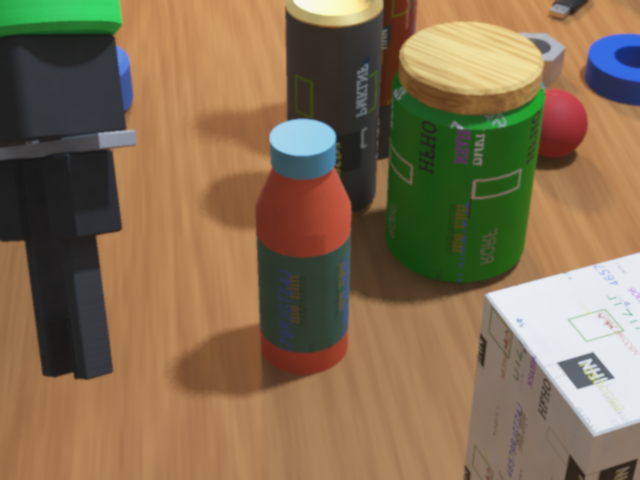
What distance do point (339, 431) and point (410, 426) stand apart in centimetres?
3.5

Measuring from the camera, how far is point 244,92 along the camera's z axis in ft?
2.675

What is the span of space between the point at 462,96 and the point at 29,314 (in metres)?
0.257

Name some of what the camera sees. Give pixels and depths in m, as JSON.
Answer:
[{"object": "USB stick", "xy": [565, 7], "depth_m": 0.902}, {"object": "ball", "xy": [562, 124], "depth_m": 0.724}]

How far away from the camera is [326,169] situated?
0.536 meters

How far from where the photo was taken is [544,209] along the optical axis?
710 millimetres

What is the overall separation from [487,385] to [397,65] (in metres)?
0.327

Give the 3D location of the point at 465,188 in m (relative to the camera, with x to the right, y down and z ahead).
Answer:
(0.075, -0.027, 0.609)

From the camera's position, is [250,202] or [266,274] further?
[250,202]

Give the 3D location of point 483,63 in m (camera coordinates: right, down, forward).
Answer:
(0.083, -0.089, 0.598)

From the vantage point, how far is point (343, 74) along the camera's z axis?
25.08 inches

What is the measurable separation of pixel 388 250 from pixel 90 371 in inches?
9.83

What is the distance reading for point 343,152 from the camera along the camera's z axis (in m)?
0.668

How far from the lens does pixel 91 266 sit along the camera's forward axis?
47.3 centimetres

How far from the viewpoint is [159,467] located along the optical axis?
21.69 inches

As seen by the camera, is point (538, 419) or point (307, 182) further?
point (307, 182)

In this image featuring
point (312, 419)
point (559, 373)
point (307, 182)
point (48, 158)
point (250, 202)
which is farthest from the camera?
point (250, 202)

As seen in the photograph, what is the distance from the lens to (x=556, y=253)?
26.65 inches
